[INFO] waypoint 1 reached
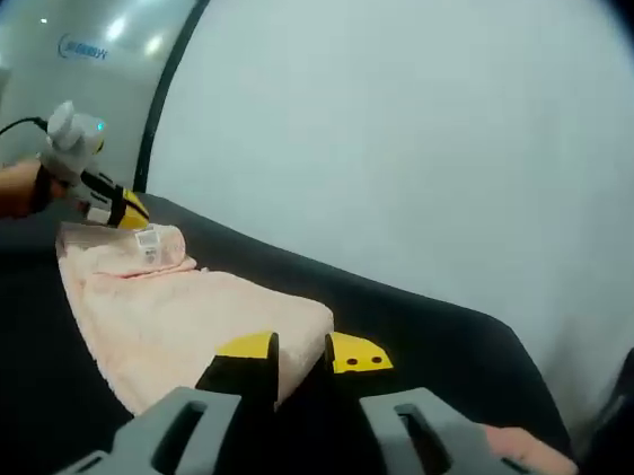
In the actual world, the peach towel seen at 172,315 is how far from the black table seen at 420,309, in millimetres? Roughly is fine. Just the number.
332
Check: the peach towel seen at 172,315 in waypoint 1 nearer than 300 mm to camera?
yes
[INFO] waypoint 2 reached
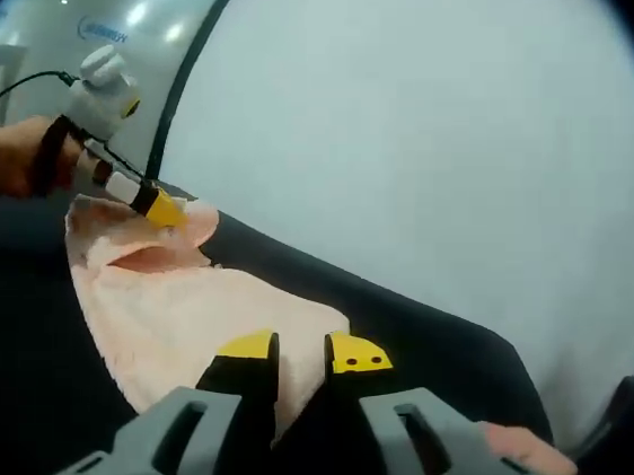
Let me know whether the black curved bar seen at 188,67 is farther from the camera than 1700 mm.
no
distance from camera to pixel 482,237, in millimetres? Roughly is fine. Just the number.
349
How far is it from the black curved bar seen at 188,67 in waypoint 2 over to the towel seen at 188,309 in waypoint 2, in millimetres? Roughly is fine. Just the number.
1062
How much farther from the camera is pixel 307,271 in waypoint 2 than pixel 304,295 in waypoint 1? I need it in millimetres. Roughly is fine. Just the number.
88
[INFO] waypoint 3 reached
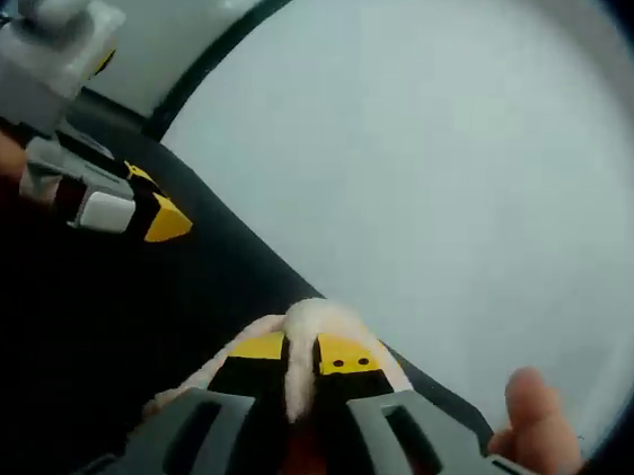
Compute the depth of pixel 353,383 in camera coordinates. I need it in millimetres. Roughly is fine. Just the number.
72
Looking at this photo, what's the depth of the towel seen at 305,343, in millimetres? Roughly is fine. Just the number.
109
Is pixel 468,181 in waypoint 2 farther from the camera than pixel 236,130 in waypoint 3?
no
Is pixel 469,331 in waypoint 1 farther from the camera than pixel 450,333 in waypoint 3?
no
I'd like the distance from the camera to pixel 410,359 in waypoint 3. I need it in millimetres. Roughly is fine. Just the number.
447
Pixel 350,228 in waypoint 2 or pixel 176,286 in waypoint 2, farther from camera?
pixel 350,228 in waypoint 2
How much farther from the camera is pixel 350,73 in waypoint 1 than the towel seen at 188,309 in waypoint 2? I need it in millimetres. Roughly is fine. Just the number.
277
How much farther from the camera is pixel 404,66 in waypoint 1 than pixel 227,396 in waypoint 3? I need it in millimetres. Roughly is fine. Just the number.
313
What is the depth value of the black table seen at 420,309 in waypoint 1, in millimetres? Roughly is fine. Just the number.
335
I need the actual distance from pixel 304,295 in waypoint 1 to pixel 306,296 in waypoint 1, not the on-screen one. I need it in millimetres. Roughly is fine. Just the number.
3
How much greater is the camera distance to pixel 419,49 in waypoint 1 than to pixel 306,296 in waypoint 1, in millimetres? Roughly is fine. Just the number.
46
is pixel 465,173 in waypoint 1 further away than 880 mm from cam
no
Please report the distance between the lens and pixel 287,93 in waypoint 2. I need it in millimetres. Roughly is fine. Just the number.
517
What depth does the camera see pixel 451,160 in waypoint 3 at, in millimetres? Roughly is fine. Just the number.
436
